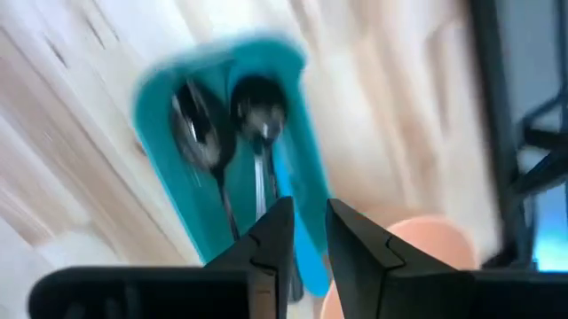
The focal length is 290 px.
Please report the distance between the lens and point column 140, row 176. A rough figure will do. 218 mm
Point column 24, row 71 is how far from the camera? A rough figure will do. 180 mm
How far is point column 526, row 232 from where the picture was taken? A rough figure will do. 341 mm
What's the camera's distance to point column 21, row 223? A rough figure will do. 203 mm
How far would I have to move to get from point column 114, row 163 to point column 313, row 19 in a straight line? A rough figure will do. 185 mm
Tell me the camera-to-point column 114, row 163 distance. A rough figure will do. 210 mm
